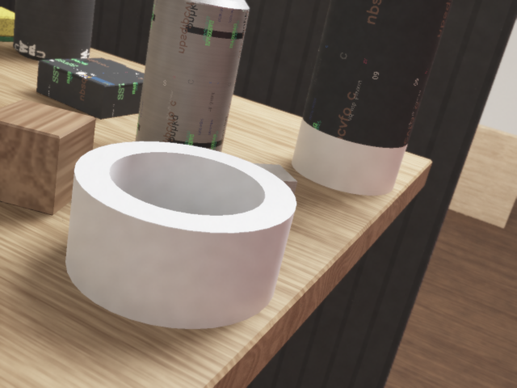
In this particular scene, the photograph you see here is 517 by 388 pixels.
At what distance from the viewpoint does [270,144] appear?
54.0 cm

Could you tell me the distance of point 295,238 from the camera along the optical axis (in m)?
0.368

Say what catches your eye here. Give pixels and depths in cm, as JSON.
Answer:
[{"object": "box", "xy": [91, 86], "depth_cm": 50.0}]

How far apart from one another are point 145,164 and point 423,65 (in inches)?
9.12

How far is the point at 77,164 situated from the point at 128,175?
35 millimetres

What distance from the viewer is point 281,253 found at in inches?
11.20

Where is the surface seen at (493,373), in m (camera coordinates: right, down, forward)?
(0.747, 0.572, 1.905)

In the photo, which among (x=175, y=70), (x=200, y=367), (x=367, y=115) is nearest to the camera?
(x=200, y=367)

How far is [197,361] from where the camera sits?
0.243m

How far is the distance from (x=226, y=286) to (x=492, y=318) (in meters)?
2.208

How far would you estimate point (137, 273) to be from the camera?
25.1 cm

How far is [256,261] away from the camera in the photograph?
0.866 feet

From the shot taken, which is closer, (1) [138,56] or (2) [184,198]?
(2) [184,198]

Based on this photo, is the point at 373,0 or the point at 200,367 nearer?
the point at 200,367

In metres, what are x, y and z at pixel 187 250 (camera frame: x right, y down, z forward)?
(-0.029, 0.023, 0.245)

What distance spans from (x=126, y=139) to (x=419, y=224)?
562 mm

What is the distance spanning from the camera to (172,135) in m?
0.422

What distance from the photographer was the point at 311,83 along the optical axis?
47.4 centimetres
